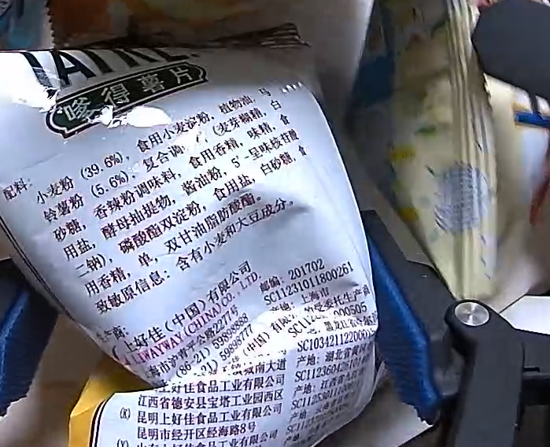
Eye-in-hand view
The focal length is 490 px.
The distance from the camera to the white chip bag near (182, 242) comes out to 8.1 centimeters.
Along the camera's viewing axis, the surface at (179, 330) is 8.1 centimeters out.
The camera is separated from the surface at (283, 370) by 8.7 centimeters.
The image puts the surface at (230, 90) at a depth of 8.8 centimeters.
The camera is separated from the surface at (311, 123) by 9.7 centimeters.
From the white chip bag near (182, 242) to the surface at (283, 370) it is 3.0 centimeters.
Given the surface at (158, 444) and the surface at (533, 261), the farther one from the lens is the surface at (533, 261).
